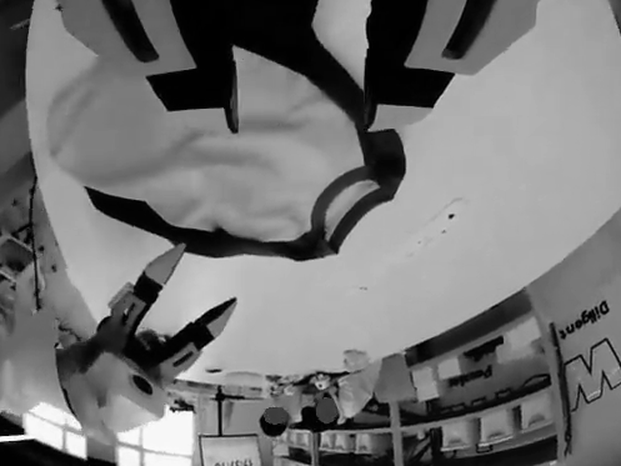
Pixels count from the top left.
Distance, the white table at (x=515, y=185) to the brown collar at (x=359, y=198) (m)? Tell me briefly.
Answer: ~0.25 meters
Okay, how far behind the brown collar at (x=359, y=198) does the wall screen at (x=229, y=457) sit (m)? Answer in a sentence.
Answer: It's 1.04 meters farther away.
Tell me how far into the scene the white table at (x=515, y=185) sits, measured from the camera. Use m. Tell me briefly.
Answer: About 0.31 meters.
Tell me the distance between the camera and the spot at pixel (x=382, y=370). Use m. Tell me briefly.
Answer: Around 1.86 meters.
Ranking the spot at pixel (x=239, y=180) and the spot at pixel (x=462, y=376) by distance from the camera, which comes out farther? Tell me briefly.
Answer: The spot at pixel (x=462, y=376), by depth.
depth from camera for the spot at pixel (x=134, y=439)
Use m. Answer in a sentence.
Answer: The camera is 2.92 meters from the spot at pixel (x=134, y=439).
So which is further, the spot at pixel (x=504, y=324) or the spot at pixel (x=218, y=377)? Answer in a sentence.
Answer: The spot at pixel (x=504, y=324) is the more distant one.
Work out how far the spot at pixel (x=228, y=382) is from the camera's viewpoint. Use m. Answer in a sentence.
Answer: It's 1.43 meters away.
